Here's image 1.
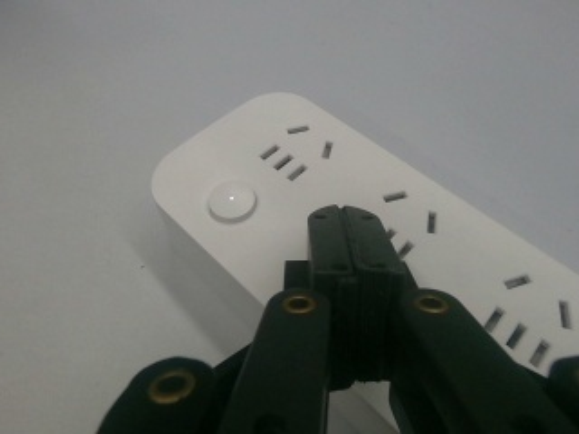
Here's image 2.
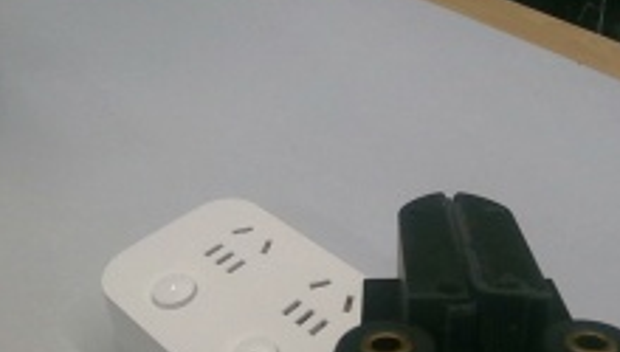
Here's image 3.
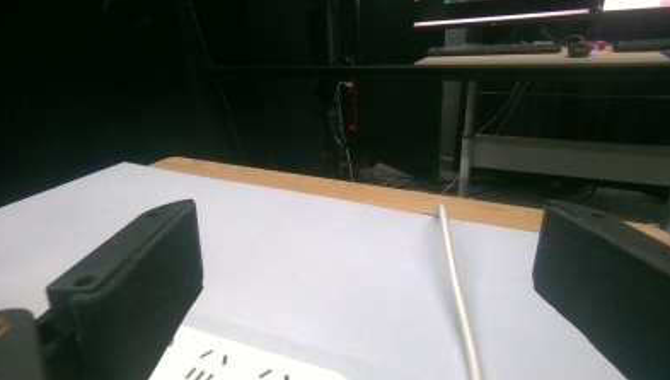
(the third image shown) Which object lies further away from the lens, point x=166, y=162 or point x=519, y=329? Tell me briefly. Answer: Farther: point x=166, y=162
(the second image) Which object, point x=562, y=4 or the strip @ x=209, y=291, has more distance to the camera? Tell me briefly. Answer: I think point x=562, y=4.
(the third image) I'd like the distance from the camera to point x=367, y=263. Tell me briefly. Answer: It's about 35.6 cm away.
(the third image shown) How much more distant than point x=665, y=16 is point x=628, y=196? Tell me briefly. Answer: Looks like 57.3 cm.
